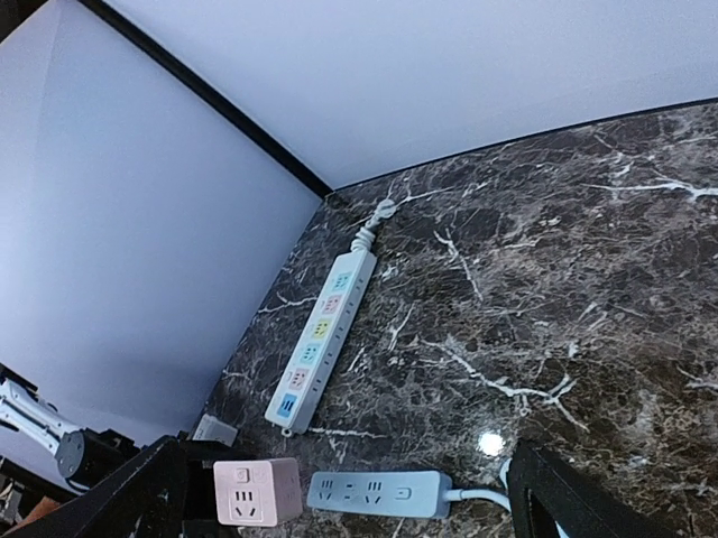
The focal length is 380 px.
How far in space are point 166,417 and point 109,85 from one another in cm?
79.4

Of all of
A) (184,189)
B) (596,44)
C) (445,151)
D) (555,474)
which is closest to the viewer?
(555,474)

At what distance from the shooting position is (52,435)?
1.239 feet

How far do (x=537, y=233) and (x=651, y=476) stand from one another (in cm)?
29.1

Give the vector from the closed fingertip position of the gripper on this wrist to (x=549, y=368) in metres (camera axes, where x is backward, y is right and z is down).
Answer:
(-0.216, 0.182, 0.037)

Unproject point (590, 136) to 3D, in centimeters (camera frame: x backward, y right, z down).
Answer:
(-41.9, 32.0, -17.7)

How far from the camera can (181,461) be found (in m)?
0.092

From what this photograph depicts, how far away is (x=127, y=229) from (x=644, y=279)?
35.58 inches

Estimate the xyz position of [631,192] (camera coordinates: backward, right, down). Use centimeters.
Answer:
(-33.3, 30.5, -8.4)

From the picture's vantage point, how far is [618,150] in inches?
14.64

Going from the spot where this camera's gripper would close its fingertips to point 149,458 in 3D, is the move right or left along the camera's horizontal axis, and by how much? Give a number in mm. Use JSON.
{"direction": "left", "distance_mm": 48}

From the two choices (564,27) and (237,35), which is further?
(237,35)

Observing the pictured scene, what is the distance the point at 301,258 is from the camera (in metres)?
0.870

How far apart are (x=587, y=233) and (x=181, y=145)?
2.772 feet

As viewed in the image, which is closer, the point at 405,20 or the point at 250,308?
the point at 405,20

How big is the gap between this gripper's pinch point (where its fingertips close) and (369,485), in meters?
0.296

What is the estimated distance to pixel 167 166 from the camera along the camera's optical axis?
80.8cm

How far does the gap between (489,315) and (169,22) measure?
86.3 cm

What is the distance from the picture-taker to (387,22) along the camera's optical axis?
48.8 cm

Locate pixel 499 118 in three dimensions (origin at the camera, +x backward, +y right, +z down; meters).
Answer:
(-0.544, 0.238, -0.240)

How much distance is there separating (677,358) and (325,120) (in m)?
0.732

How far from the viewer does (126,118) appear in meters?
0.744

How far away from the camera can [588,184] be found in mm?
386

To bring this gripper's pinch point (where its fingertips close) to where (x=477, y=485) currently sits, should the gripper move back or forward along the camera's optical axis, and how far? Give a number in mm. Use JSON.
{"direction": "forward", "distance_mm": 197}

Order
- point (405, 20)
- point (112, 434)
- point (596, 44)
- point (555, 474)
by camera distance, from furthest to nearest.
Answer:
point (405, 20) > point (112, 434) > point (596, 44) > point (555, 474)

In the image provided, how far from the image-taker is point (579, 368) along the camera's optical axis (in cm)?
28.8

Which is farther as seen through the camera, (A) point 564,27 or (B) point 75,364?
(B) point 75,364
